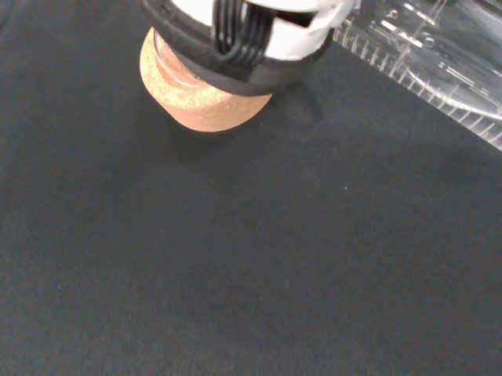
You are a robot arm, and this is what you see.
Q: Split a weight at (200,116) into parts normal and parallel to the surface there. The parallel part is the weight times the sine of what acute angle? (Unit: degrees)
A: 90
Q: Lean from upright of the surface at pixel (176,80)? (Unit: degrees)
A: 84
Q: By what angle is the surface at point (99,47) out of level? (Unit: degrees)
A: 0
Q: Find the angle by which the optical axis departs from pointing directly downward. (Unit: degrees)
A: 26
